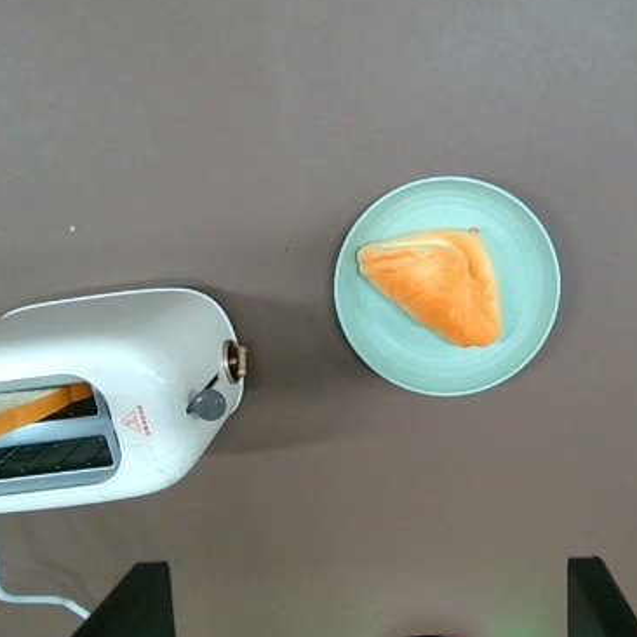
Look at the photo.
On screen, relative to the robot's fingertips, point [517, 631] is lower.
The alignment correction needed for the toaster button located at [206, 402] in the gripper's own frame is 14.9cm left and 4.9cm down.
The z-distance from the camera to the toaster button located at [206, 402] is 49.6cm.
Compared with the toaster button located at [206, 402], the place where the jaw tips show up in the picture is lower.
